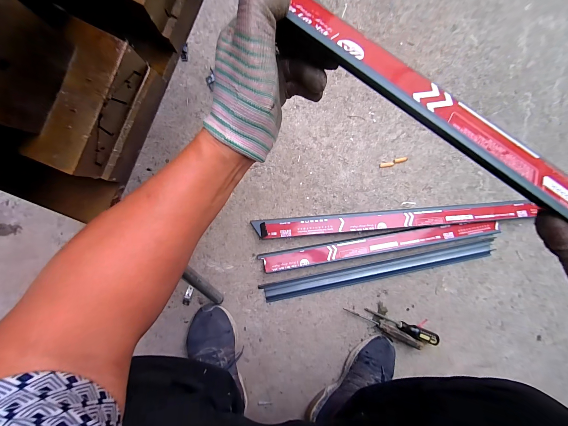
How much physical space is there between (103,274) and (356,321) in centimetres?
59.9

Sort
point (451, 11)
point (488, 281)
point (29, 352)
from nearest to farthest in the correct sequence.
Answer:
1. point (29, 352)
2. point (451, 11)
3. point (488, 281)

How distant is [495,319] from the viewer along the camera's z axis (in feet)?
2.17

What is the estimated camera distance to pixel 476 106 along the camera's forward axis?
23.85 inches

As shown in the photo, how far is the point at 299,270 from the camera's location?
1.984 feet

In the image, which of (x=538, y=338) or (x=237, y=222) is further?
(x=538, y=338)

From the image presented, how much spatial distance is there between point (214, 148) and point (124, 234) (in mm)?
98

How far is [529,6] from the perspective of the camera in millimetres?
577

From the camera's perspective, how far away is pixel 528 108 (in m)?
0.62

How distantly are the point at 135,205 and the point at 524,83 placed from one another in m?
0.88

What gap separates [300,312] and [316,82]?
541mm

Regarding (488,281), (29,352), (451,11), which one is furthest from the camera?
(488,281)

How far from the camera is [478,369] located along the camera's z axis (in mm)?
657

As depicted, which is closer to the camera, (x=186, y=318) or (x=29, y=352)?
(x=29, y=352)

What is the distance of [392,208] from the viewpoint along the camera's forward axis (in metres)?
0.61

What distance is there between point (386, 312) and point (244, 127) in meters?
0.62

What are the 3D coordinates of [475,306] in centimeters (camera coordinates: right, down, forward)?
(50.9, 24.8, 65.3)

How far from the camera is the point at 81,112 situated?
0.19 metres

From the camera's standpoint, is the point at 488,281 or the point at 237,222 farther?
the point at 488,281

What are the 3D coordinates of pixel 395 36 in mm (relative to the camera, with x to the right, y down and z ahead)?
(259, -410, 572)

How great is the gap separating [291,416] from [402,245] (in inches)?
20.45

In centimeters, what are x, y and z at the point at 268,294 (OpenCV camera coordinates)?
(-3.9, 19.9, 60.1)

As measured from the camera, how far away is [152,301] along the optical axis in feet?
0.68
